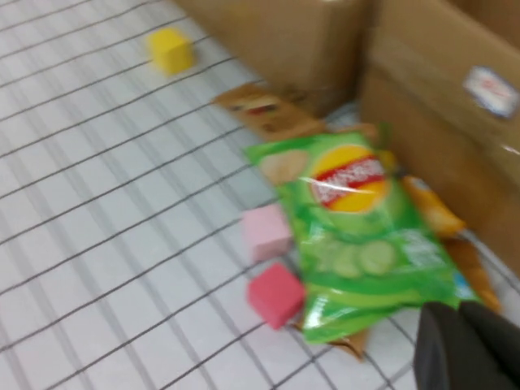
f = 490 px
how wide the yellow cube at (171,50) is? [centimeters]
5.0 cm, roughly.
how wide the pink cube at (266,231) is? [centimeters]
4.0 cm, roughly.
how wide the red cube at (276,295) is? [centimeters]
4.5 cm, roughly.
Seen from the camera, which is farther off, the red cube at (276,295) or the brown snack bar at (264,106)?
The more distant is the brown snack bar.
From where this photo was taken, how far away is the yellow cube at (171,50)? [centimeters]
Roughly 53.9 cm.
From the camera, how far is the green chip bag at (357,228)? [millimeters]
About 383 mm from the camera.
